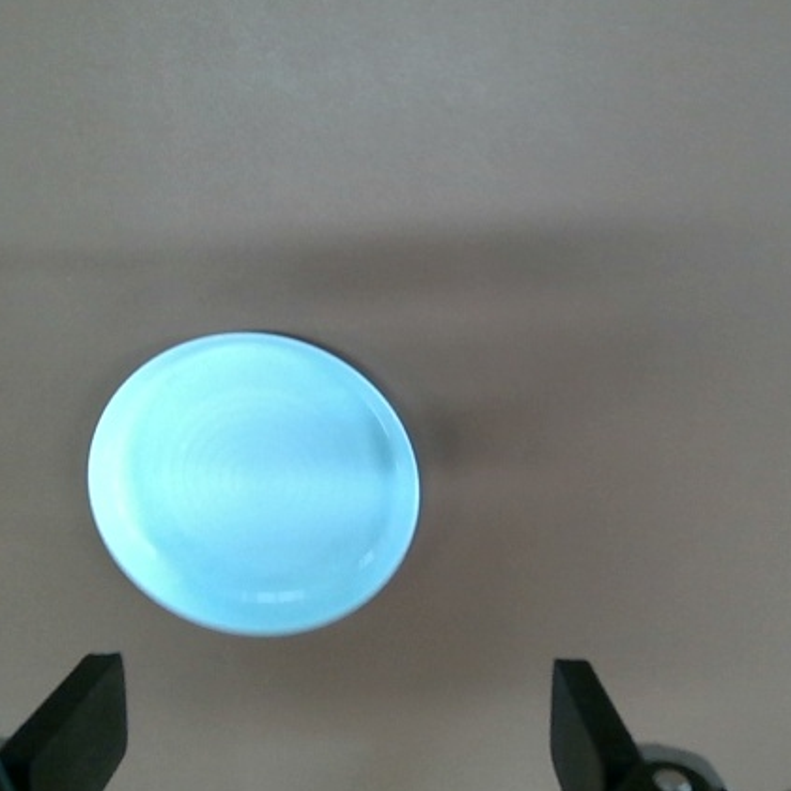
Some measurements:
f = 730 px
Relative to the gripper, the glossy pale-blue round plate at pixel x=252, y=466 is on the left.
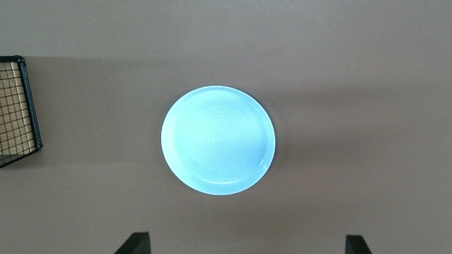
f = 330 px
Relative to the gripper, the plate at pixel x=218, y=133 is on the left.
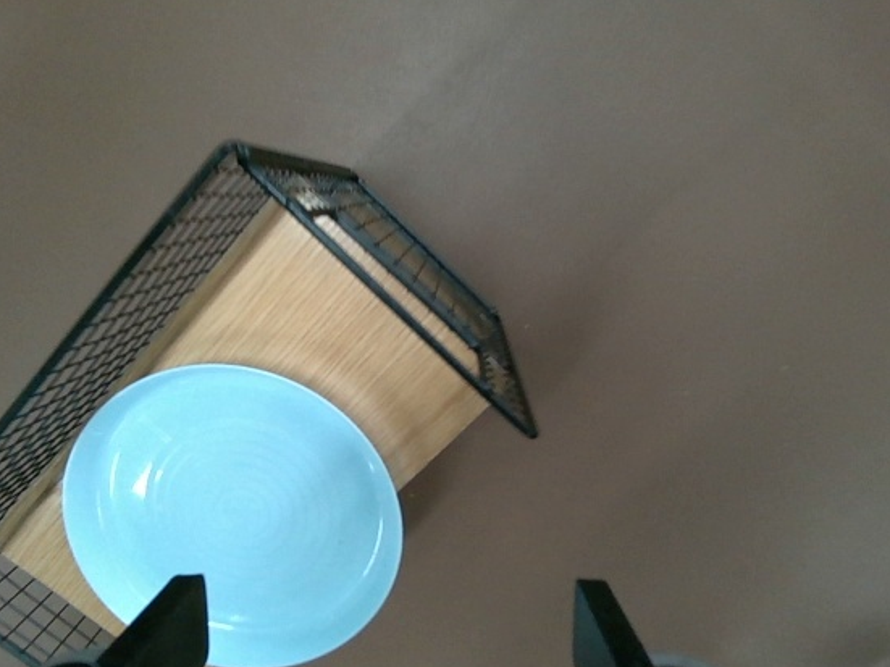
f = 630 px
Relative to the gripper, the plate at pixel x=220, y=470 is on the left.
